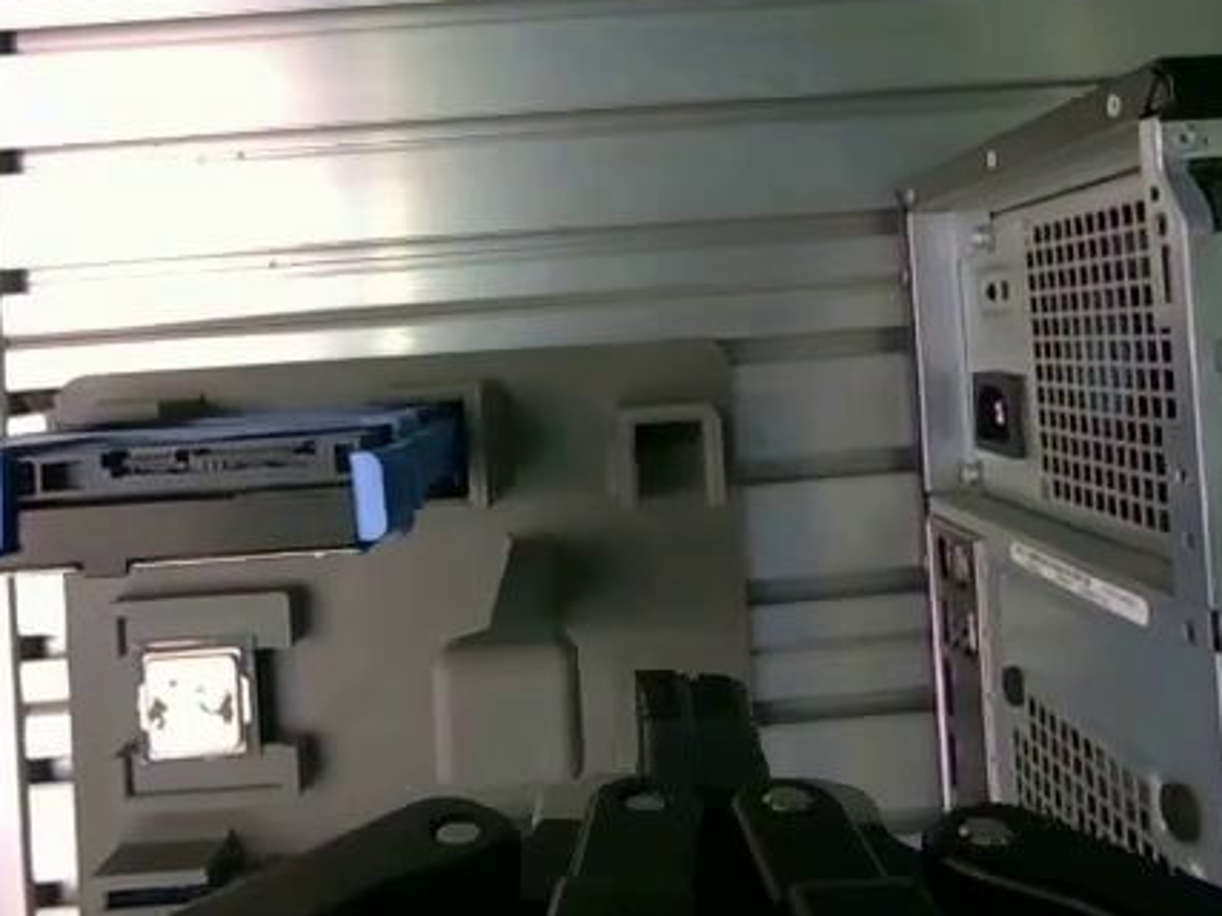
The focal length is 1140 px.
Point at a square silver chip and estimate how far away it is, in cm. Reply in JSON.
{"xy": [196, 711], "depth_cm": 34.6}
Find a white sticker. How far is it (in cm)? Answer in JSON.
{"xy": [1028, 559], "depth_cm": 28.4}
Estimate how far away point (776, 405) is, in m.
0.376
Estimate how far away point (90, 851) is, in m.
0.355
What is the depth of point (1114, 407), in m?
0.266
